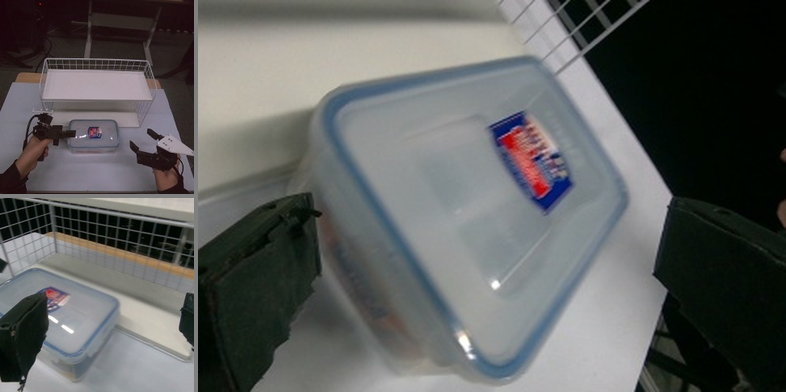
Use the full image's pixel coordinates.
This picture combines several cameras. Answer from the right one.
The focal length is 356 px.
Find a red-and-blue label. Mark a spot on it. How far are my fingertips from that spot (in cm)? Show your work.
Where the fingertips would meet: pixel (486, 202), depth ≈ 11.2 cm
Red-and-blue label: pixel (532, 160), depth ≈ 18.4 cm
Forward = object depth − fingertip depth = 18.4 − 11.2 = 7.2 cm
Right of the fingertips ≈ 3.0 cm
Down from the fingertips ≈ -2.0 cm
Straight-line distance = √(forward² + right² + down²) = √(7.2² + 3.0² + (-2.0)²) = 8.1 cm
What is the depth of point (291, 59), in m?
0.187
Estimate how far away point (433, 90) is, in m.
0.160
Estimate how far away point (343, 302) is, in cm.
16.4
